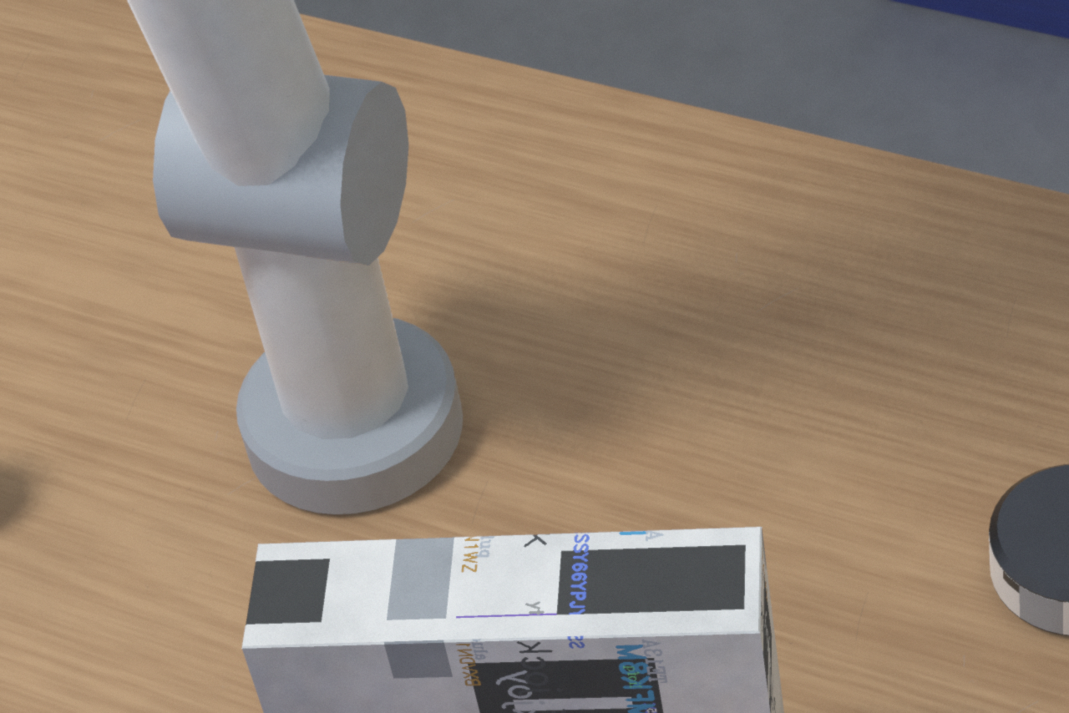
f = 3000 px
The camera is separated from point <831, 496> by 1.5m.
Seen from the camera, point <219, 122> lies at a depth of 1.4m.
Point <519, 67> sits 1.8m from the camera.
